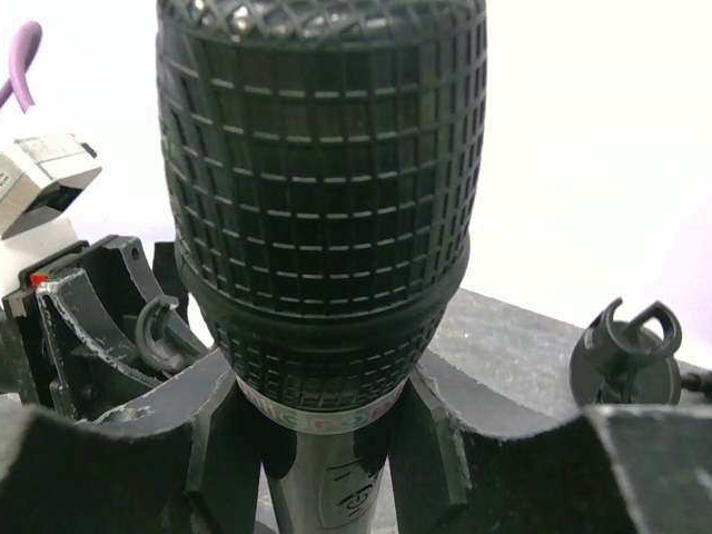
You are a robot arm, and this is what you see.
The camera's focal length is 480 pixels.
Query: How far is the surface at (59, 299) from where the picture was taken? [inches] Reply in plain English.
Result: 7.8 inches.
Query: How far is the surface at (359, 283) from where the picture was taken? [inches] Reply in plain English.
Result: 2.5 inches.
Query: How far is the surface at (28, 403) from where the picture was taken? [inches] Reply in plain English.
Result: 8.6 inches.
